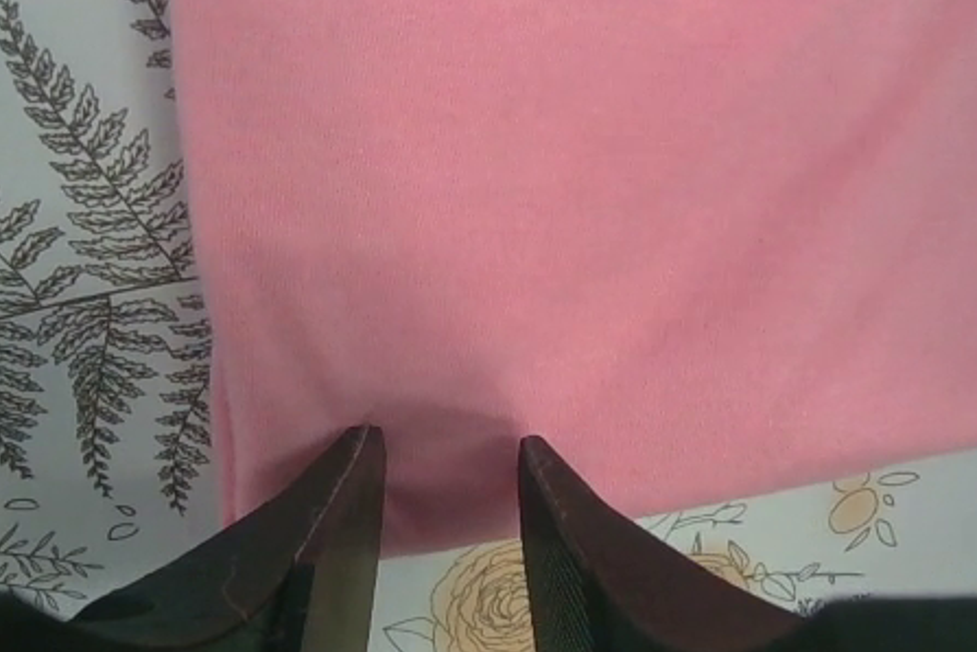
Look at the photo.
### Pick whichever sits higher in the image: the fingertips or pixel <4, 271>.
Pixel <4, 271>.

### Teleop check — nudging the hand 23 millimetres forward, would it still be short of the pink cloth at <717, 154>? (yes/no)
Yes.

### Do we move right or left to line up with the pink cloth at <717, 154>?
Right.

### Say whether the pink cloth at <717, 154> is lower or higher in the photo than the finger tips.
Higher.

